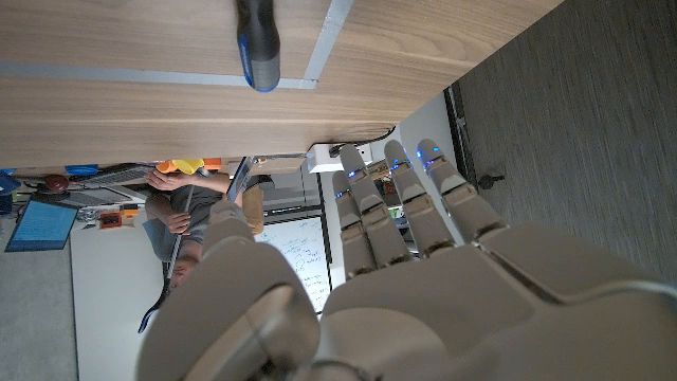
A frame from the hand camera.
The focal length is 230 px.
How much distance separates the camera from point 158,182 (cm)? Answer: About 66.4 centimeters from the camera.
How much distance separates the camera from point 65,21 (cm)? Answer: About 15.1 centimeters from the camera.
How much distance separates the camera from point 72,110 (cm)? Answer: About 23.1 centimeters from the camera.
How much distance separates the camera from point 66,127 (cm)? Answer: About 25.5 centimeters from the camera.
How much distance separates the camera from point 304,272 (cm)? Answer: About 209.9 centimeters from the camera.
